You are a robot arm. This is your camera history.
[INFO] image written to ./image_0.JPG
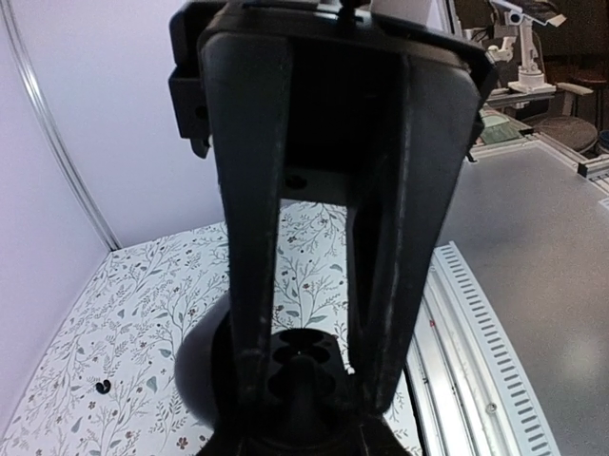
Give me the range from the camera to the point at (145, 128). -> 0.715 m.
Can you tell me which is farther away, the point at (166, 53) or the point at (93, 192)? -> The point at (93, 192).
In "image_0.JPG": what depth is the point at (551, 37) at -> 2.327 m.
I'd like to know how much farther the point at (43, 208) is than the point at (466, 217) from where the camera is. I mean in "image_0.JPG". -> 0.109 m.
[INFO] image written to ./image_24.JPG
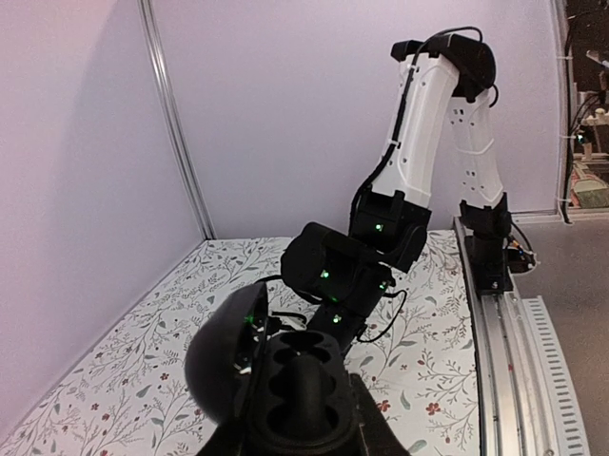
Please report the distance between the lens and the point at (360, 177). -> 0.796 m.
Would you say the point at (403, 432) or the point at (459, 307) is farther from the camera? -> The point at (459, 307).
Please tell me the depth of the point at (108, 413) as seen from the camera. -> 0.396 m.
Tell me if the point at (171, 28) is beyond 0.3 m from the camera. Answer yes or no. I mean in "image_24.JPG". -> Yes.
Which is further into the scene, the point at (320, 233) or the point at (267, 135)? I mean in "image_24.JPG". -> The point at (267, 135).
